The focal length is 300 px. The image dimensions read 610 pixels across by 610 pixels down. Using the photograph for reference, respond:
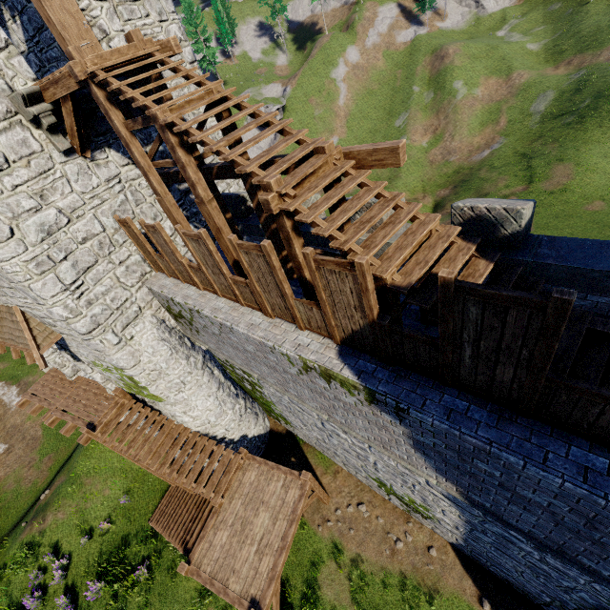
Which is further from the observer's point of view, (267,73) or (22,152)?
(267,73)

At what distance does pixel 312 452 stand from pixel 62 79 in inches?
603

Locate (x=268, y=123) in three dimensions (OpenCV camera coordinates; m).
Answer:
(-0.75, -3.73, 6.27)

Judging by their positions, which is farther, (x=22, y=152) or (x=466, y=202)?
(x=22, y=152)

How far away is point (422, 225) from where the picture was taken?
5.24 metres

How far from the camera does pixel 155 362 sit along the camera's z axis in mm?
10602

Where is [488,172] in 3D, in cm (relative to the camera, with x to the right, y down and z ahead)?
(2352, -1692, 3909)

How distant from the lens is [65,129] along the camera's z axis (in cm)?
818

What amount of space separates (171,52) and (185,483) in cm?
1326

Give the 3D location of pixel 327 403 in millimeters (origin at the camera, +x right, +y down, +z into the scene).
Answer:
(510, 2246, 6945)

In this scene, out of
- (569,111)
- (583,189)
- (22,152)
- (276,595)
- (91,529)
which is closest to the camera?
(22,152)

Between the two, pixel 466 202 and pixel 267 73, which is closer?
pixel 466 202

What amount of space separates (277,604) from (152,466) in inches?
246

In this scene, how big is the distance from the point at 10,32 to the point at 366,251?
17514mm

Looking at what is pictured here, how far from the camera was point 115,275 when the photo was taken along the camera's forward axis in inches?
378

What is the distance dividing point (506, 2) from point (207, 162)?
7769 cm

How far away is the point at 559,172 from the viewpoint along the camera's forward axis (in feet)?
109

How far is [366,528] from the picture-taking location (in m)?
12.1

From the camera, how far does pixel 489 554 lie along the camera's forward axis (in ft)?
29.3

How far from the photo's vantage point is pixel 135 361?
409 inches

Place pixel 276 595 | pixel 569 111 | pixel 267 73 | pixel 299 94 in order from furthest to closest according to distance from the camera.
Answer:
1. pixel 267 73
2. pixel 299 94
3. pixel 569 111
4. pixel 276 595

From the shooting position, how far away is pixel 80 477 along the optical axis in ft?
54.2

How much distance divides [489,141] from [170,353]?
51.2 metres
